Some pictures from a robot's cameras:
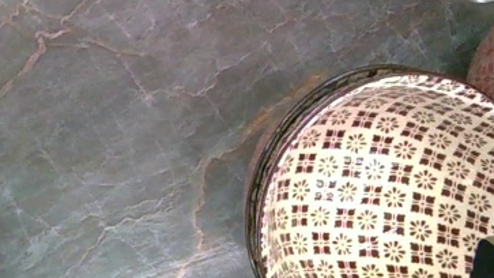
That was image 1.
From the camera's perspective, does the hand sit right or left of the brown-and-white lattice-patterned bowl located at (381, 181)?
left
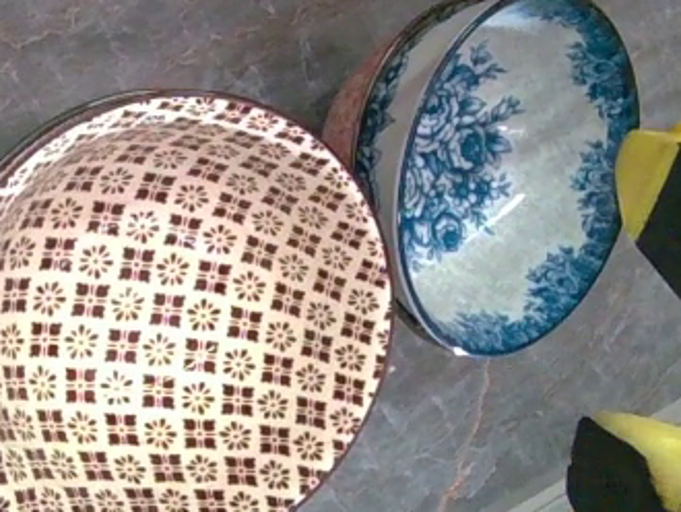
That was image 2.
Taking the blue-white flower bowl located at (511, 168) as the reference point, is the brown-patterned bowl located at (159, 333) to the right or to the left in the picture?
left
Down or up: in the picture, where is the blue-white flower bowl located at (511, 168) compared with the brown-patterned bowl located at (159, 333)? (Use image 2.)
up
